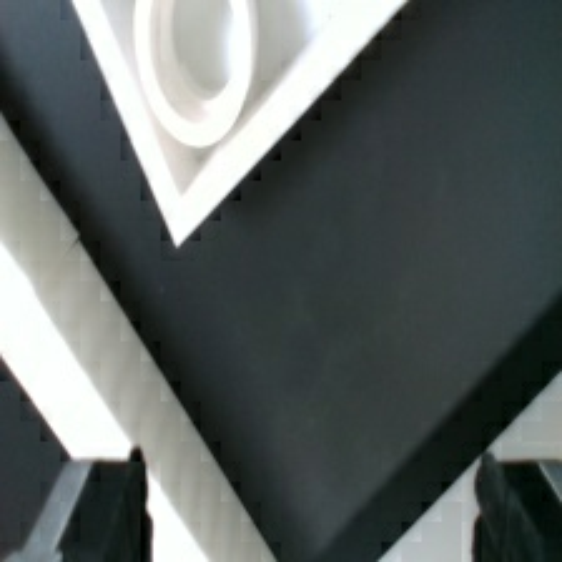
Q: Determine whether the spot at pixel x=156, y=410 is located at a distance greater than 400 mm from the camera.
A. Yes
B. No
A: B.
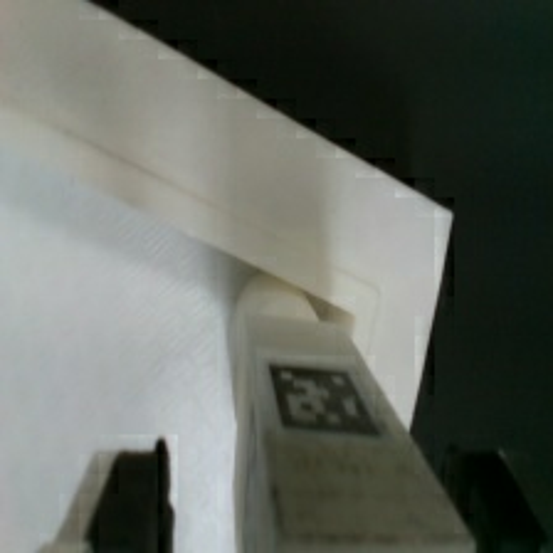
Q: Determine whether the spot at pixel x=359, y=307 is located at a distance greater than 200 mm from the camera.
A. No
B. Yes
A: A.
